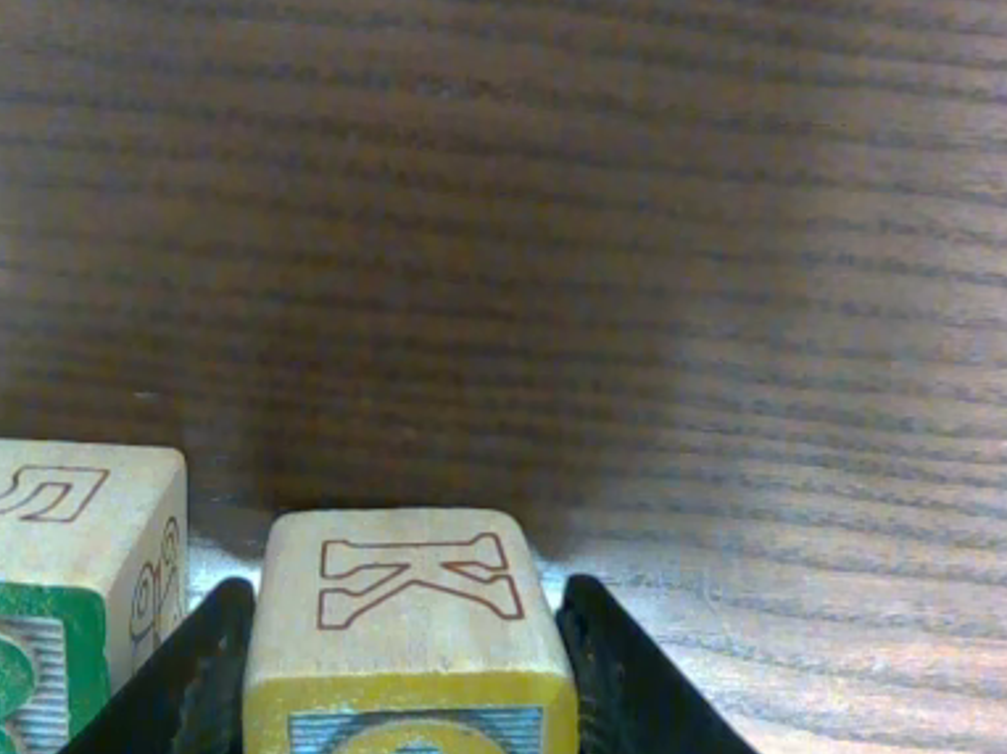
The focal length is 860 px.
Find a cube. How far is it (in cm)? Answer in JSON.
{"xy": [412, 699], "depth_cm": 7.2}
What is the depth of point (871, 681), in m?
0.111
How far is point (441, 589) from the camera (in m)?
0.084
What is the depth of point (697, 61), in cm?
9.0
